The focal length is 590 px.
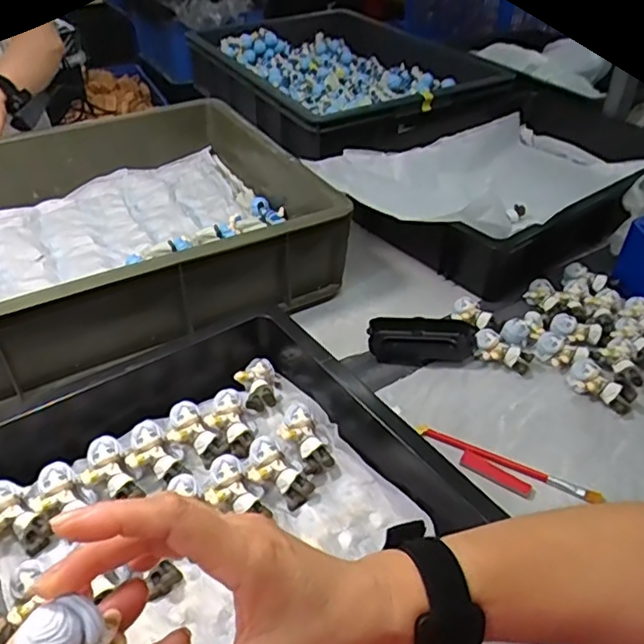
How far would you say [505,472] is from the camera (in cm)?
50.4

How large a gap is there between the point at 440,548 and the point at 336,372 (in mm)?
207

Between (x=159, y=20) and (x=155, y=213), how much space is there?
4.459ft

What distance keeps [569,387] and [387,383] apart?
0.568ft

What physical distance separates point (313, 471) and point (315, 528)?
0.05m

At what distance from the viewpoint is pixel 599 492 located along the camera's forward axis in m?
0.48

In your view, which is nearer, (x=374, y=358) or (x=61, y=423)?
(x=61, y=423)

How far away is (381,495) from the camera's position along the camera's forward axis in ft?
1.52

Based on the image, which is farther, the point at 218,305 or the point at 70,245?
the point at 70,245

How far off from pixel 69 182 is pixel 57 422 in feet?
1.49

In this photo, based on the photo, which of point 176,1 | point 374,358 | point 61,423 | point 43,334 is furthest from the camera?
point 176,1

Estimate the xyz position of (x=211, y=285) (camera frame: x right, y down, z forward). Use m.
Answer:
(-0.115, -0.038, 0.611)

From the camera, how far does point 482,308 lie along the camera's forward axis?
0.64 m

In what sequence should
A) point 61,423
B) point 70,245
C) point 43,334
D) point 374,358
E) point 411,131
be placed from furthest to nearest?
point 411,131 > point 70,245 > point 374,358 > point 43,334 > point 61,423

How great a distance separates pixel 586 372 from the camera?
21.29 inches

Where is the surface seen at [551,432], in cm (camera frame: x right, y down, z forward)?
(20.5, 9.8, 52.5)

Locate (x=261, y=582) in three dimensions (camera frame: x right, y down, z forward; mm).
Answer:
(-25, 107, 242)

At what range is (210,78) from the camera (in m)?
1.07

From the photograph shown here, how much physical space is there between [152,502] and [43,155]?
0.71 m

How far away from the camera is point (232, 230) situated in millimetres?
721

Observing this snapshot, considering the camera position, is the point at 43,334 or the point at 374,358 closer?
the point at 43,334

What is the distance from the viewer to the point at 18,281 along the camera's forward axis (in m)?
0.67

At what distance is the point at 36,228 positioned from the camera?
2.455 feet
